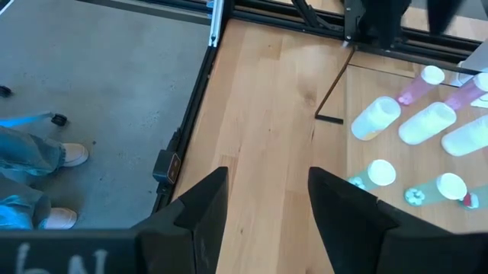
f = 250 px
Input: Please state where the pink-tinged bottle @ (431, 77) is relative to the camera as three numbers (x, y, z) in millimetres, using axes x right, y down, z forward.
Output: 244, -76, 316
